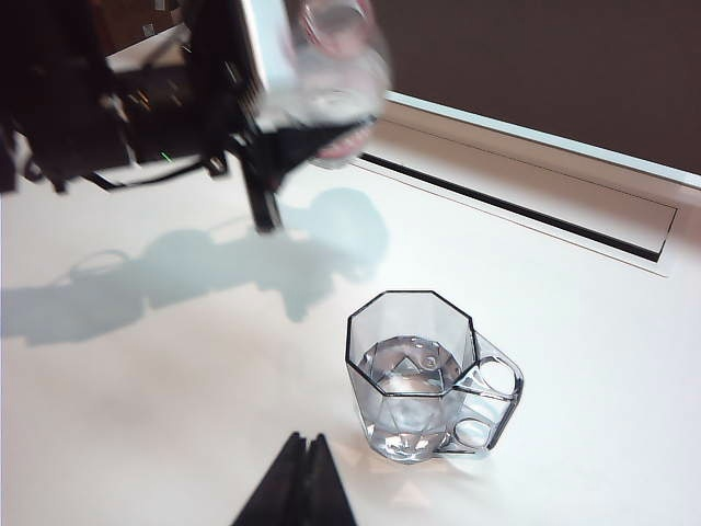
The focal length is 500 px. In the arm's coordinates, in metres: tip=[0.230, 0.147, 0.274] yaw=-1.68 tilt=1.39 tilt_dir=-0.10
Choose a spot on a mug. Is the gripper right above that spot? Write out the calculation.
Mug: at (411, 373)
Going straight down, the gripper lands: below the image
Gap right in the image ≈ 0.043 m
Gap up in the image ≈ 0.174 m
Image right, in the arm's axes = (cos(yaw), sin(yaw)) = (cos(-1.68), sin(-1.68)) = (-0.109, -0.994)
Image up, in the arm's axes = (-sin(yaw), cos(yaw)) = (0.994, -0.109)
Move = gap right × image right + gap up × image up = 0.043 × (-0.109, -0.994) + 0.174 × (0.994, -0.109) = (0.168, -0.062) m
Target = tip + move = (0.230, 0.147) + (0.168, -0.062) = (0.398, 0.085) m
Distance to move = √(0.168² + (-0.062)²) = 0.179 m
Lined up (within 0.02 m)? 0.179 ≥ 0.02, so no
